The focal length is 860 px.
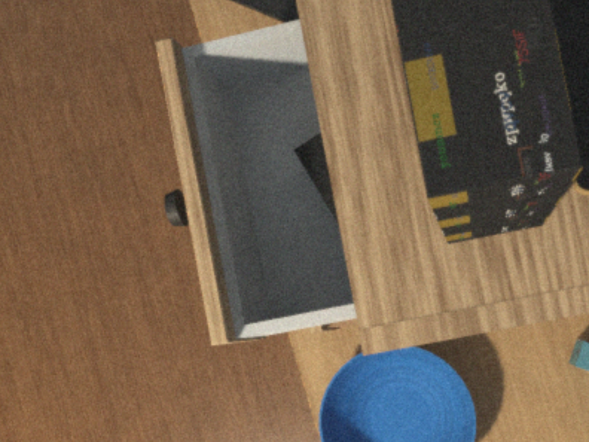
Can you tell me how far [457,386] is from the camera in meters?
0.97

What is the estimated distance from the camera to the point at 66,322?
6.102 feet

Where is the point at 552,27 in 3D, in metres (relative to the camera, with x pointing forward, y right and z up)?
(0.319, 0.096, 0.071)

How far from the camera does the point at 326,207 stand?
668mm

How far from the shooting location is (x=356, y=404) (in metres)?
1.02

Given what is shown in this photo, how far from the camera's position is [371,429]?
3.343 ft

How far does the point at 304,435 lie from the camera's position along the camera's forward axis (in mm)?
1724

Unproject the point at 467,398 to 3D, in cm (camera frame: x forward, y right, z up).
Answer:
(94.9, 19.7, -20.1)

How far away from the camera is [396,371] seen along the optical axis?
3.322 ft

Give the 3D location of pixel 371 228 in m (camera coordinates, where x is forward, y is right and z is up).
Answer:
(0.538, 0.048, -0.005)

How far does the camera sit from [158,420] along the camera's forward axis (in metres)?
1.79

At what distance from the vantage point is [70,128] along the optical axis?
1.90m
